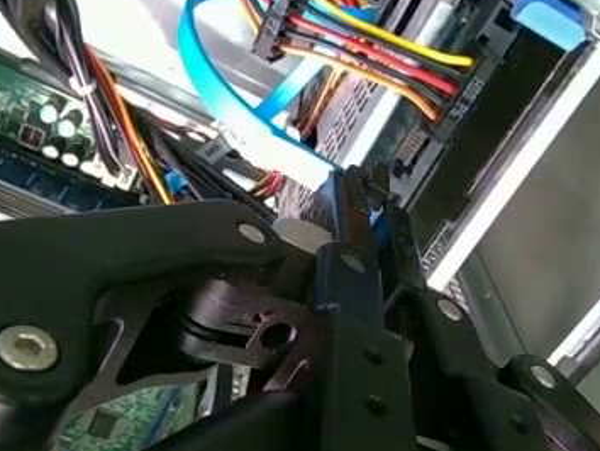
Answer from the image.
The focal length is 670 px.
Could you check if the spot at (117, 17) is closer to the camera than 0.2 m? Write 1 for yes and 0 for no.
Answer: 0
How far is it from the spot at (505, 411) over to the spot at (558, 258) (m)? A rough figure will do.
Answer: 0.17 m
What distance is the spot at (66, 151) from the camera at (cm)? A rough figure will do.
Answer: 31 cm
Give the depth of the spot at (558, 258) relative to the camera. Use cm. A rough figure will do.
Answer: 25 cm
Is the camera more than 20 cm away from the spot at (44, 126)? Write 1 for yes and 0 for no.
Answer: 1
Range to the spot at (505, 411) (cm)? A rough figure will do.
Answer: 9 cm
